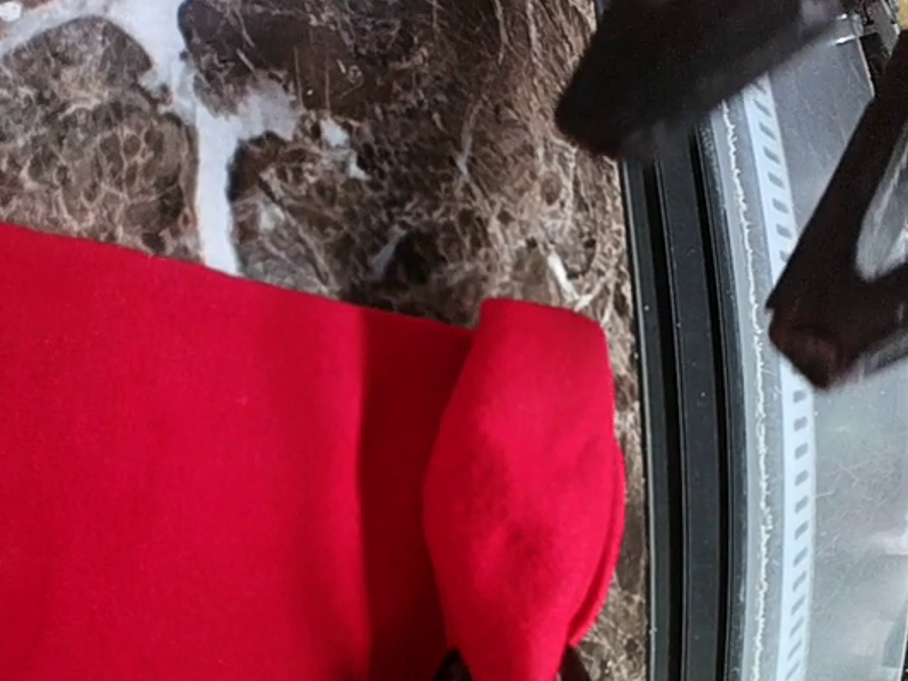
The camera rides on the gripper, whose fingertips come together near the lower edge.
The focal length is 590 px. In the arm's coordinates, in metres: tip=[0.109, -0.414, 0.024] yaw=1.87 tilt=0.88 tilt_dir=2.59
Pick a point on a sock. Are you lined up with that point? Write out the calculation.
Sock: pixel (187, 507)
Going straight down, the gripper lands at: (480, 650)
Error right in the image ≈ -0.049 m
Error up in the image ≈ 0.030 m
Image right, in the arm's axes = (cos(yaw), sin(yaw)) = (cos(1.87), sin(1.87)) = (-0.295, 0.956)
Image up, in the arm's axes = (-sin(yaw), cos(yaw)) = (-0.956, -0.295)
Move = error right × image right + error up × image up = -0.049 × (-0.295, 0.956) + 0.030 × (-0.956, -0.295) = (-0.014, -0.056) m
New position = tip + move = (0.109, -0.414) + (-0.014, -0.056) = (0.095, -0.470) m
Length of the move = √((-0.014)² + (-0.056)²) = 0.058 m
Lined up (within 0.02 m)? 0.058 ≥ 0.02, so no
